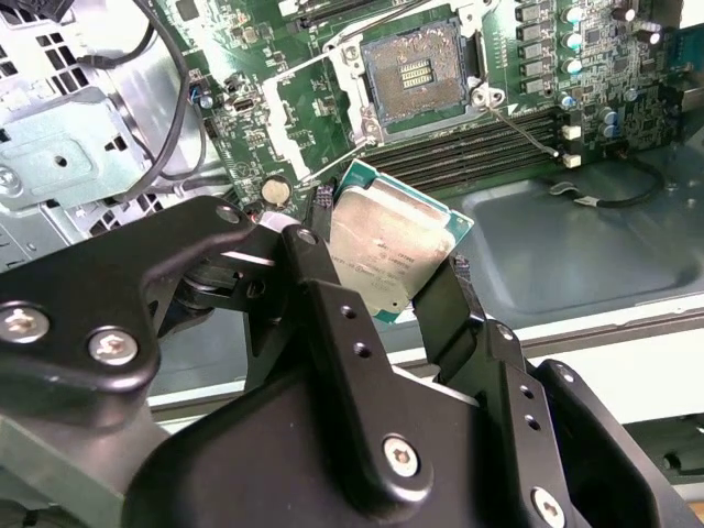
### In this image, is the point at (331, 277) over 20 cm away from the camera? Yes or no?
No

### camera to the point at (484, 347) longer than camera to the point at (119, 94)? Yes or no?
No

### Is the point at (603, 320) in front of the point at (157, 219), as seen from the camera? Yes or no?
No

### How far does the point at (222, 141) lie from the point of view of this shot? A rough figure will do.
Approx. 30 cm

### How far from the camera would you say the point at (295, 293) is? A rough figure will do.
Approx. 10 cm

